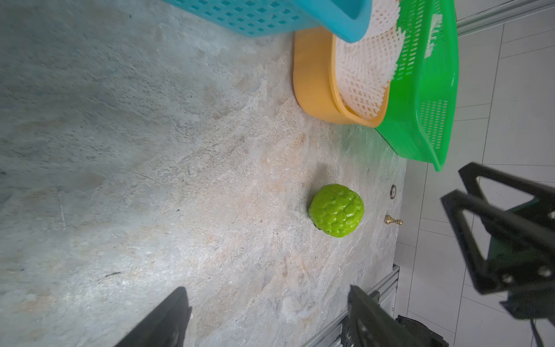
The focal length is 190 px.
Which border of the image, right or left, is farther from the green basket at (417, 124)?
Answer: left
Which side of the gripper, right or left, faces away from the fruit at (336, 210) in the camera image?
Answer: left
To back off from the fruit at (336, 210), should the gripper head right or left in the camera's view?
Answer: left
